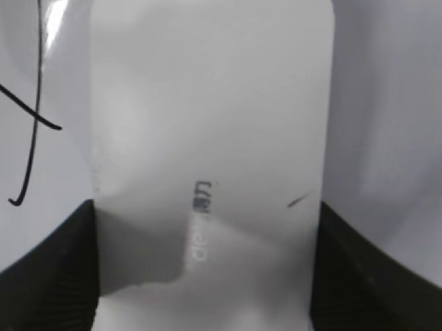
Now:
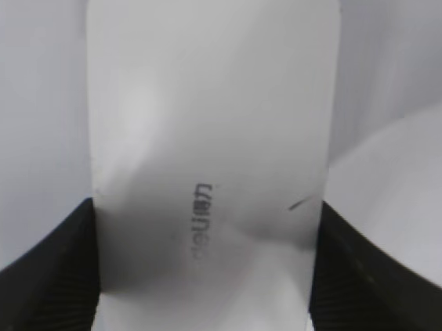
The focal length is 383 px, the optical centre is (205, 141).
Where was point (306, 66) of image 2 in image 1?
out of view
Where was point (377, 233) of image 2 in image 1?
out of view
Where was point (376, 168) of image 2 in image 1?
out of view
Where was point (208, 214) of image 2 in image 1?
moved
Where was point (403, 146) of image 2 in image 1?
out of view
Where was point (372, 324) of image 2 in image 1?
on the gripper
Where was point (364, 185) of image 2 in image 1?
out of view
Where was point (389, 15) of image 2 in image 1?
out of view
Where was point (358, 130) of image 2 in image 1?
out of view
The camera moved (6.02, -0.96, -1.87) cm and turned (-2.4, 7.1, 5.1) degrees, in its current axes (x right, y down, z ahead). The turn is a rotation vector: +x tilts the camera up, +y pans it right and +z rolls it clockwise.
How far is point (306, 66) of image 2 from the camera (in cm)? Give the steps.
In image 1: out of view, so can't triangulate
Depth: about 8.9 cm
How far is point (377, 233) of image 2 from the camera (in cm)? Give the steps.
In image 1: out of view, so can't triangulate
Depth: about 15.9 cm
